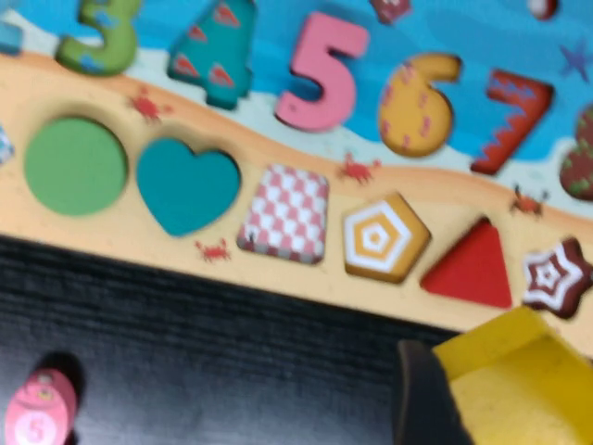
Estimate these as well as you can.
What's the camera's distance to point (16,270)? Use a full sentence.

The camera sees point (16,270) at a depth of 210 mm.

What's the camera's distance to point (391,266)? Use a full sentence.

The camera sees point (391,266) at a depth of 226 mm.

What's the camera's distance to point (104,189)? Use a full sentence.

The camera sees point (104,189) at a depth of 202 mm.

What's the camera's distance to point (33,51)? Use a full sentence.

The camera sees point (33,51) at a depth of 196 mm.

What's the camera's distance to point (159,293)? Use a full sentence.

The camera sees point (159,293) at a depth of 217 mm.

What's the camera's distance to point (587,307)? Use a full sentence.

The camera sees point (587,307) at a depth of 235 mm.

